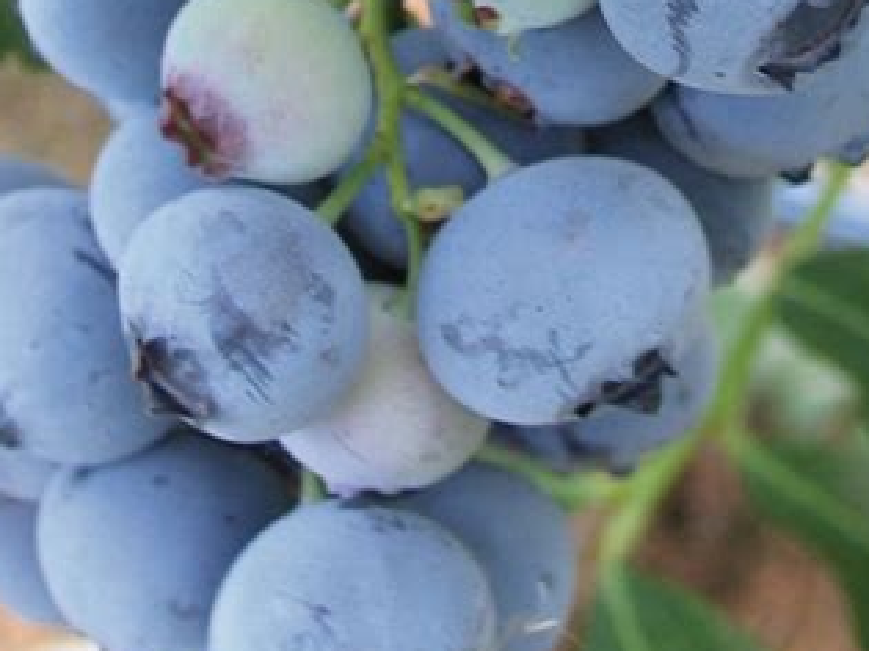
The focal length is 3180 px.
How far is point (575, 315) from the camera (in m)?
0.16
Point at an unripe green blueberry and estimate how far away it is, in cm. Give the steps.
Position in the image: (263, 84)
Edges: (172, 23), (357, 142)
Apparent size = sqrt((357 - 172)^2 + (142 - 23)^2) = 220 px
True size ≈ 1.1 cm
Depth = focal length * true size / apparent size = 3180 * 1.1 / 220 = 15.9 cm
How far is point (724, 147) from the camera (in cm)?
17.0
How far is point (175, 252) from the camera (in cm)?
16.2
